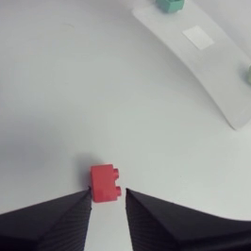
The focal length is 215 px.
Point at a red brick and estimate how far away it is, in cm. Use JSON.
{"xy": [106, 181], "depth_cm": 17.6}
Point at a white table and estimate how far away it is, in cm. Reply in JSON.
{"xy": [8, 103], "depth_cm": 22.4}
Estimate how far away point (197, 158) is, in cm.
22.4
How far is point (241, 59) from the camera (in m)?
0.28
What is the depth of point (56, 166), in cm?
20.9
